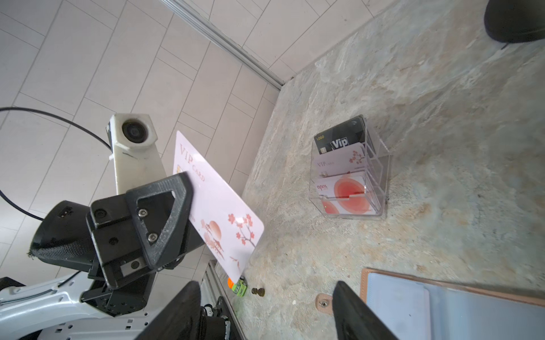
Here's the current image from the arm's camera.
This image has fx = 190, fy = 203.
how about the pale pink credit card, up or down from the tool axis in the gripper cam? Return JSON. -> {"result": "up"}
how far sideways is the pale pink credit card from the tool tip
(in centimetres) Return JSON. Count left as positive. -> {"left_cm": 3.1}
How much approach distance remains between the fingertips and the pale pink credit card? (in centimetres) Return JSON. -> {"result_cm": 4.1}
